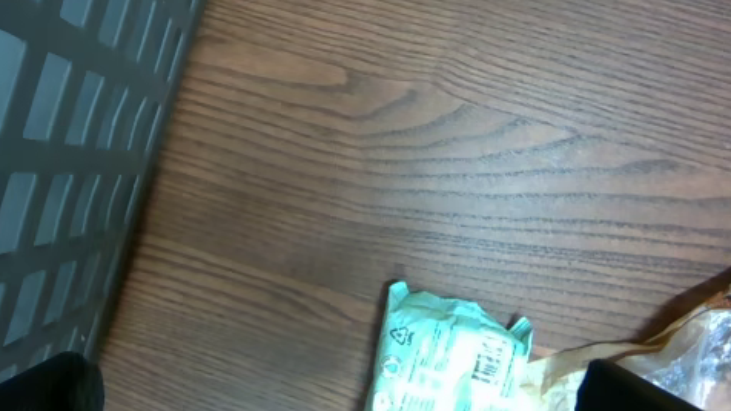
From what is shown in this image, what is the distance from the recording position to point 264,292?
11.17 inches

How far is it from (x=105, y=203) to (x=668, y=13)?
1.022 feet

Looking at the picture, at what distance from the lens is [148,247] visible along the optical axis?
0.928ft

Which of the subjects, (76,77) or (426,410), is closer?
(76,77)

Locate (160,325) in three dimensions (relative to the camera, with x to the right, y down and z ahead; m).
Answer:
(-0.120, 0.071, 0.284)

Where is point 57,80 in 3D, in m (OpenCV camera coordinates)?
(-0.106, -0.043, 0.163)

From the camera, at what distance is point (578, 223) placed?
283mm

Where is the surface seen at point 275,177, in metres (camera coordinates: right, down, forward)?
(-0.052, -0.016, 0.282)

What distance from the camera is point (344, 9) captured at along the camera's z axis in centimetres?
28.1

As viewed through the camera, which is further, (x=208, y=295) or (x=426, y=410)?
(x=208, y=295)

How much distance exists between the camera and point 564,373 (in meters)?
0.28

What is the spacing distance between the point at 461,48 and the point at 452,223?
0.10m

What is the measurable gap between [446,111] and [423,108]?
1.3cm

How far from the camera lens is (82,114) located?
187mm

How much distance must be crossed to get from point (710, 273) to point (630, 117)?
0.10 m

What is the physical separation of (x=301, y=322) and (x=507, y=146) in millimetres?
152

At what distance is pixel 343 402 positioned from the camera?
28.5 cm

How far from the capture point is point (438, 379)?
26.1cm

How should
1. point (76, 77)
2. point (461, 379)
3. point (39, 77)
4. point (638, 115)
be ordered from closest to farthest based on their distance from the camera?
point (39, 77) < point (76, 77) < point (461, 379) < point (638, 115)

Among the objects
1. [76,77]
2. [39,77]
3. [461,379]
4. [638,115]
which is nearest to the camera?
[39,77]

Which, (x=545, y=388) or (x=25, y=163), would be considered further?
(x=545, y=388)

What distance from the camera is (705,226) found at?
0.28 metres

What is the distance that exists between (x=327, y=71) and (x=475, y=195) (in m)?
0.11
